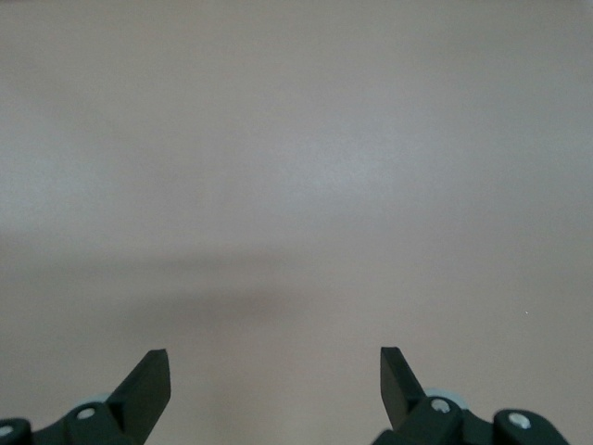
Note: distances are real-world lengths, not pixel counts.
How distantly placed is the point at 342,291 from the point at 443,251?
0.19m

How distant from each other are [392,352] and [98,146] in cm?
64.3

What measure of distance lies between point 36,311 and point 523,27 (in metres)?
0.99

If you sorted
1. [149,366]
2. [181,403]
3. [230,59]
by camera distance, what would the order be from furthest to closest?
1. [181,403]
2. [230,59]
3. [149,366]

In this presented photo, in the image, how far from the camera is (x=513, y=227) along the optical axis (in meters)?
0.63

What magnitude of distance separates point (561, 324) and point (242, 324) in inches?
22.69

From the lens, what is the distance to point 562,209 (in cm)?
62.9

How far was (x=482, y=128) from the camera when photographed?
62.0 cm

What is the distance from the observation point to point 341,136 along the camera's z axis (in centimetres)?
62.0

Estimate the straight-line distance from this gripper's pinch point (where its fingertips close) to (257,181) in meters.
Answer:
0.48

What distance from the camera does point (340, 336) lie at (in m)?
0.64

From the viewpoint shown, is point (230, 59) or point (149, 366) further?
point (230, 59)

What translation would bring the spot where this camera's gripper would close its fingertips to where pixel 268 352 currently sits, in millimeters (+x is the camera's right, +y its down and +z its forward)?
(-44, 173, 482)

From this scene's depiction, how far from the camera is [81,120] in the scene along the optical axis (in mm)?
617

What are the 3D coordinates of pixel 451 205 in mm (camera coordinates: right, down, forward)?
(269, -33, 628)

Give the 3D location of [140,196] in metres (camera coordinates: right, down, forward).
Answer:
(-0.277, -0.049, 0.626)

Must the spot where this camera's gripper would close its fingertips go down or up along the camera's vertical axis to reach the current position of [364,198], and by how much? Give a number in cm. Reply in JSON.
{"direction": "up", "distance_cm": 10.4}

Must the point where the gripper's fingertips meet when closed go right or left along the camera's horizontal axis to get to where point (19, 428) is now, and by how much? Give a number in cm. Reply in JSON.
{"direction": "left", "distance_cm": 6.5}

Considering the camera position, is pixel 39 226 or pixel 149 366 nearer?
pixel 149 366

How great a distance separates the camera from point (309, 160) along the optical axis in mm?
623

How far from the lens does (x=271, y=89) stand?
61.4 centimetres

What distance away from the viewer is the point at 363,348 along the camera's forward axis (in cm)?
64.5

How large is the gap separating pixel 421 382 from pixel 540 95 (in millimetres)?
548

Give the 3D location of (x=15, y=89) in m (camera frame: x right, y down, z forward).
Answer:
(-0.488, -0.232, 0.612)

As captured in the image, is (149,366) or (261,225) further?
(261,225)

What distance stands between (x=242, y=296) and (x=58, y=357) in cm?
35.3

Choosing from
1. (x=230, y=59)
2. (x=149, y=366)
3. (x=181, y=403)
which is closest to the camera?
(x=149, y=366)
